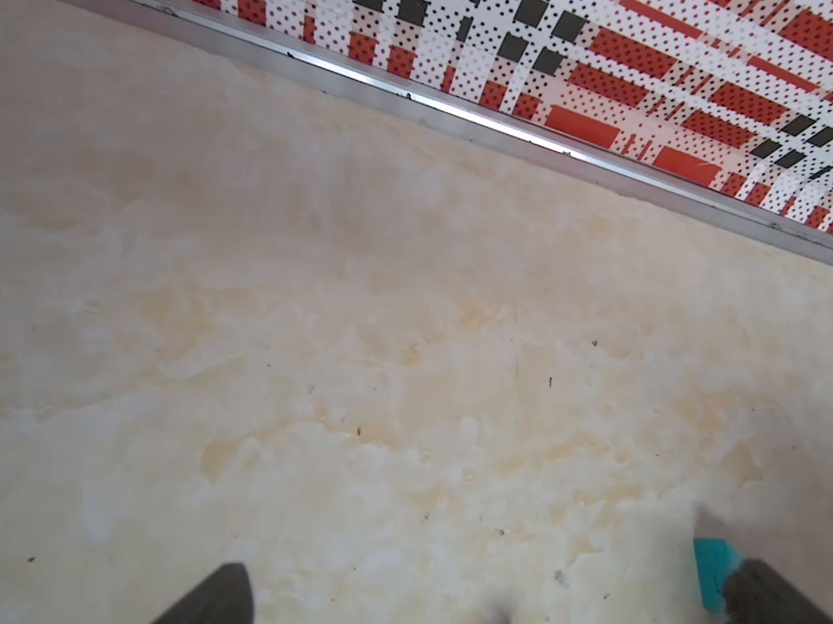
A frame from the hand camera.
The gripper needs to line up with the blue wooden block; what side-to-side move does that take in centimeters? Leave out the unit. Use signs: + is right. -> +14.5
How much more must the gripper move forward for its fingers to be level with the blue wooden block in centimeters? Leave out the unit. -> 15.0
